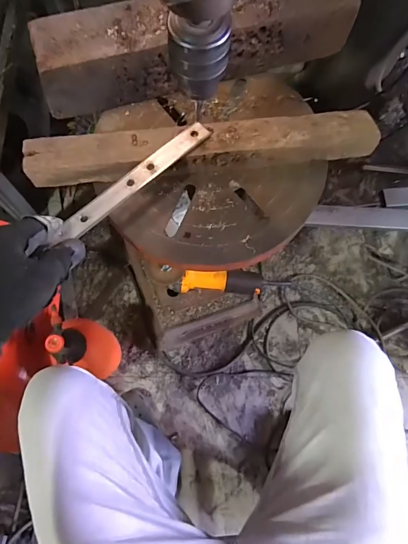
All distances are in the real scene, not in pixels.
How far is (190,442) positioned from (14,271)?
0.755m

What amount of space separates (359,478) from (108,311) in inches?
30.11

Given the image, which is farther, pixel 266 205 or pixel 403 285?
pixel 403 285

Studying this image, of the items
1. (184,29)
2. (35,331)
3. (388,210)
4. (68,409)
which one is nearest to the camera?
(184,29)

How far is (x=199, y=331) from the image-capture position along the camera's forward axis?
996 millimetres

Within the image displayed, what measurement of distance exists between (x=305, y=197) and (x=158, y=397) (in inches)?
27.67

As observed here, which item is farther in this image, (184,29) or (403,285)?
(403,285)

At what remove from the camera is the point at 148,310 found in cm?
103.9

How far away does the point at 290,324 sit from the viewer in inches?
41.45

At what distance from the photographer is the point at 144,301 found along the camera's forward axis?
1.012 meters

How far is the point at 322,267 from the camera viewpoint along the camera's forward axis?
1.114 m

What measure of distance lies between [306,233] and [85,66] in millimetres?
835

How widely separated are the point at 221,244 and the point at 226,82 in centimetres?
24.6

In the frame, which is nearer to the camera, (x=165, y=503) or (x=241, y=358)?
(x=165, y=503)

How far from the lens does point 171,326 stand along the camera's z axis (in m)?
0.951

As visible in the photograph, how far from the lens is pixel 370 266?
3.663 feet

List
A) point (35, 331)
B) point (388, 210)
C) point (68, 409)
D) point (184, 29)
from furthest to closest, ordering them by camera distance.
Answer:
point (388, 210) > point (35, 331) > point (68, 409) > point (184, 29)

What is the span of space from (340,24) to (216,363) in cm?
77.3

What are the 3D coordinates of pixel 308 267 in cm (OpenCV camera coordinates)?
(30.2, -1.2, 111.3)

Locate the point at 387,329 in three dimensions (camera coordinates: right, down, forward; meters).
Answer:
(0.497, 0.157, 1.038)

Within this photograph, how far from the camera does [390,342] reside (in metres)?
1.038

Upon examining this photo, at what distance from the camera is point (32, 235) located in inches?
14.77

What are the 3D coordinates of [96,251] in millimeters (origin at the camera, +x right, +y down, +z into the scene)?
(-320, -59, 1105)
